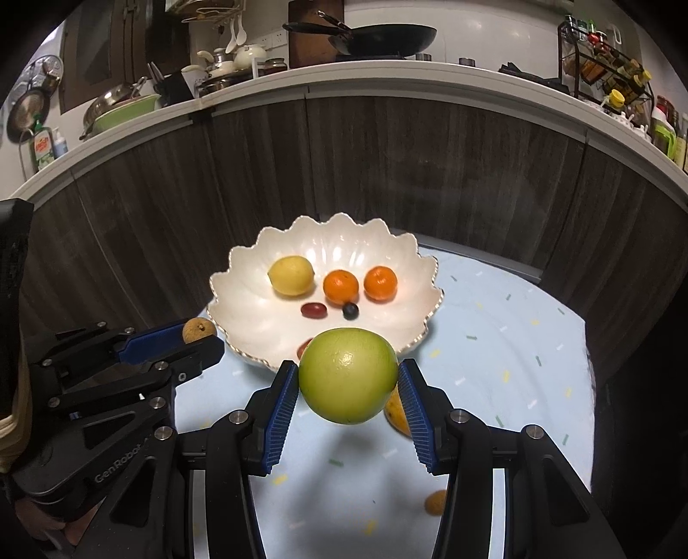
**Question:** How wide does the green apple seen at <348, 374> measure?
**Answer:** approx. 4.4 centimetres

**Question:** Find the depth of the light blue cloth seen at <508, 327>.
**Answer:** approx. 31.5 centimetres

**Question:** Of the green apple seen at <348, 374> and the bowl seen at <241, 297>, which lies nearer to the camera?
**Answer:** the green apple

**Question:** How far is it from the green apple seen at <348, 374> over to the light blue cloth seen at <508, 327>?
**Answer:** approx. 30.5 centimetres

